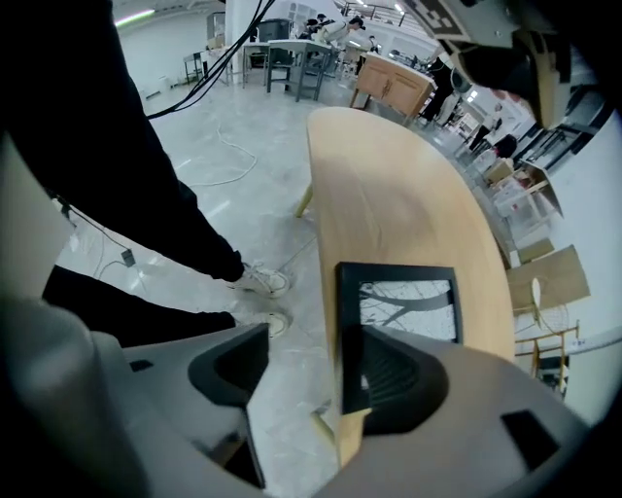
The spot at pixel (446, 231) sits 7.6 inches from the camera.
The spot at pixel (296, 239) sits 25.2 inches from the camera.
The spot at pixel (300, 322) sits 20.8 inches from the camera.
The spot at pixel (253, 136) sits 33.9 inches from the camera.
